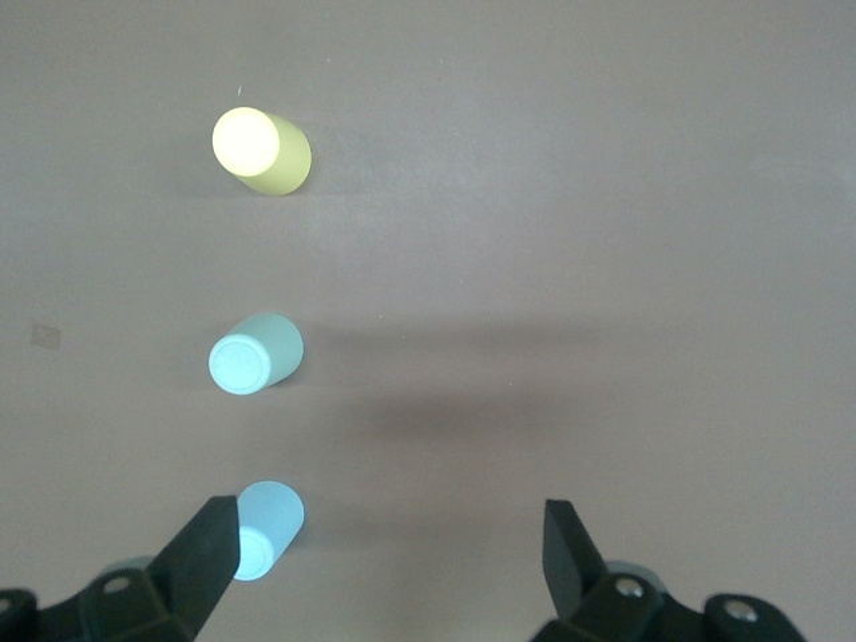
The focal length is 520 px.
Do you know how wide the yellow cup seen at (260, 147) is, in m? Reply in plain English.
To fit around the yellow cup seen at (260, 147), the fingers should spread 0.064 meters.
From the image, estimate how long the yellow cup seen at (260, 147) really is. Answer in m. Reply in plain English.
In the real world, the longest dimension of the yellow cup seen at (260, 147) is about 0.096 meters.
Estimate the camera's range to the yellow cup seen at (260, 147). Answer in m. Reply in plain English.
Relative to the camera, the yellow cup seen at (260, 147) sits at a depth of 0.430 meters.
